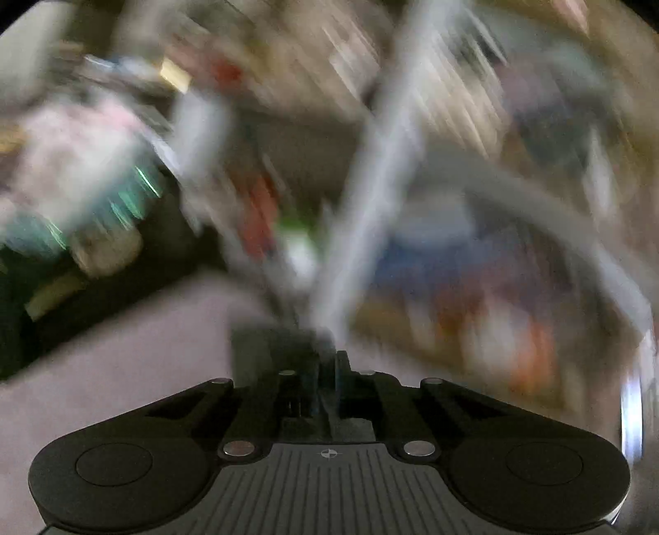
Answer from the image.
> Estimate depth: the spot at x=323, y=58. Tell me briefly.
It's about 32.9cm away.
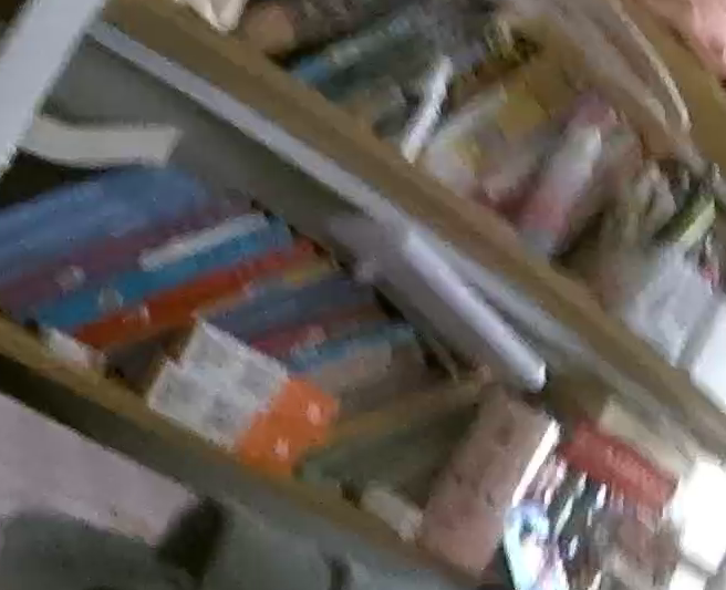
> Estimate depth: the spot at x=571, y=18. Tell me briefly.
It's about 75.5cm away.
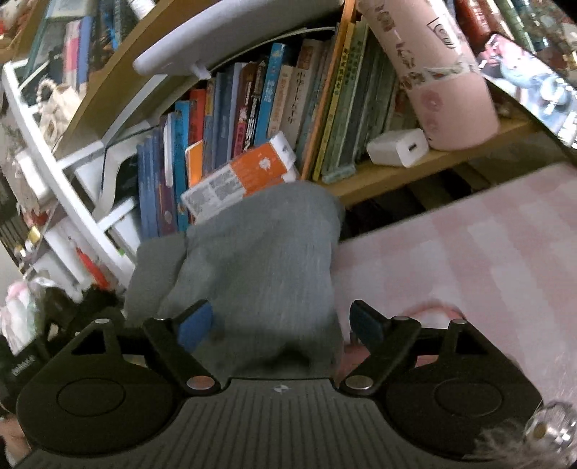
> Estimate depth: the spot at x=206, y=58. Tell me briefly.
It's about 23.8cm away.
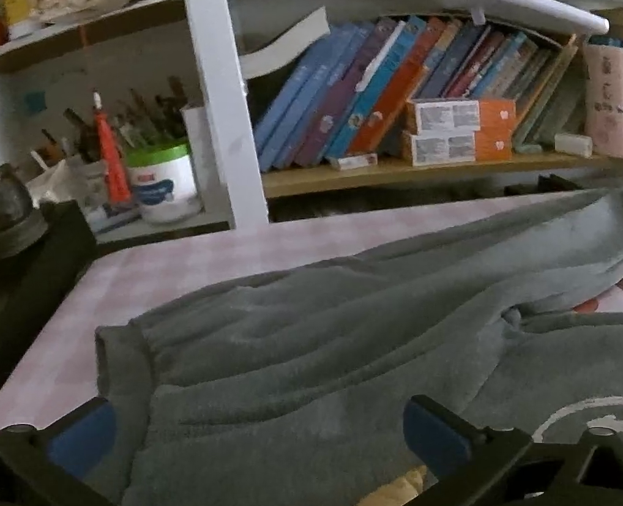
> Estimate depth: the spot at x=197, y=373. Tell me briefly.
It's about 24.5cm away.
